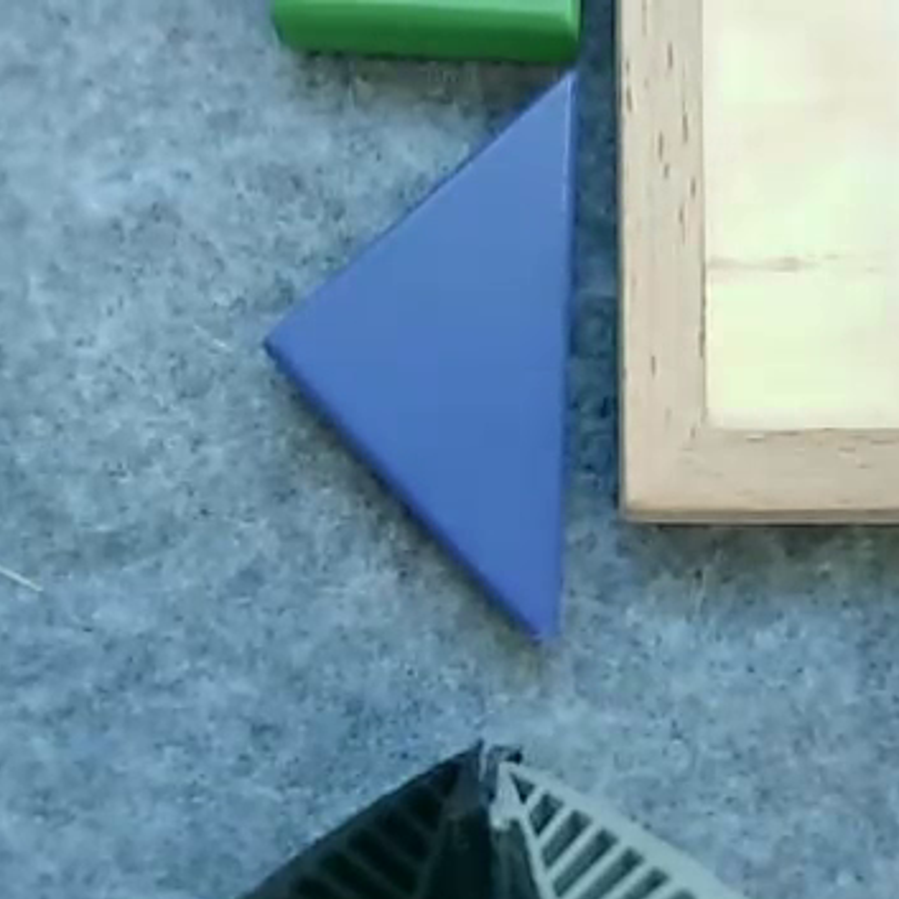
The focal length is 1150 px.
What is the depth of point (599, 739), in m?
0.13
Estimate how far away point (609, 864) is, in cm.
10.5
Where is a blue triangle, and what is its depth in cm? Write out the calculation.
Location: (454, 421)
Endpoints: (266, 345), (566, 355)
Size in the image = √((566 − 266)² + (355 − 345)²) = 300 px
Physical size ≈ 3.3 cm
Depth = focal length × physical size ÷ size in the image = 1150 × 3.3 ÷ 300 = 12.7 cm
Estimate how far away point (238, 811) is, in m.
0.13
